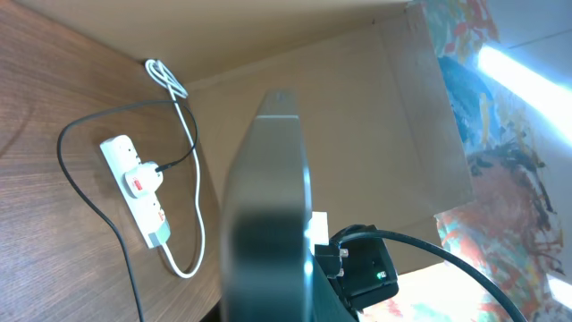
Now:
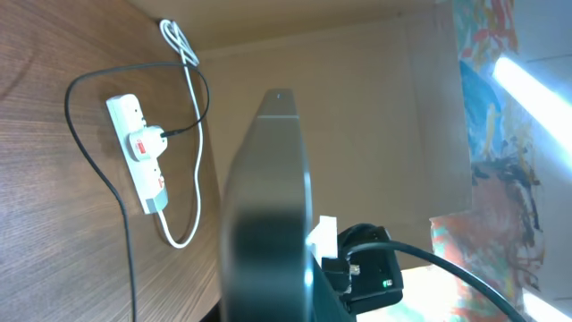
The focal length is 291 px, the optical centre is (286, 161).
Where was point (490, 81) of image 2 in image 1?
[477, 72]
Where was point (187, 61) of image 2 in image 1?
[176, 95]
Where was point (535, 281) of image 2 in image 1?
[559, 265]
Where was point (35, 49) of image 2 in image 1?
[27, 107]
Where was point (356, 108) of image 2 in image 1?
[344, 117]
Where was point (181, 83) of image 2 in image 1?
[173, 117]
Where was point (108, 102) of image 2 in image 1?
[102, 145]
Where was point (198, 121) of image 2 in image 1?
[192, 149]
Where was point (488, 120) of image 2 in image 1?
[481, 109]
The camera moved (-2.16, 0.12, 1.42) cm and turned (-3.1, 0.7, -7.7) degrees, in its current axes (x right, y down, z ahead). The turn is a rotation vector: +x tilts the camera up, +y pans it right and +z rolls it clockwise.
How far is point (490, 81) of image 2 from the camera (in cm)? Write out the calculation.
Match in image 1: (477, 72)
Lens distortion: small
Corrected for the turn = (477, 72) rotated by (3.1, -0.7, 7.7) degrees = (486, 82)
Shift in x = 486 - 490 = -4 px, too small to triangulate
Depth by eye ≈ 219.6 cm
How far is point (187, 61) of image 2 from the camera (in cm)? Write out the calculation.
Match in image 1: (176, 95)
Lens distortion: small
Corrected for the turn = (176, 95) rotated by (3.1, -0.7, 7.7) degrees = (181, 63)
Shift in x = 181 - 187 = -6 px, too small to triangulate
Depth by eye ≈ 79.4 cm
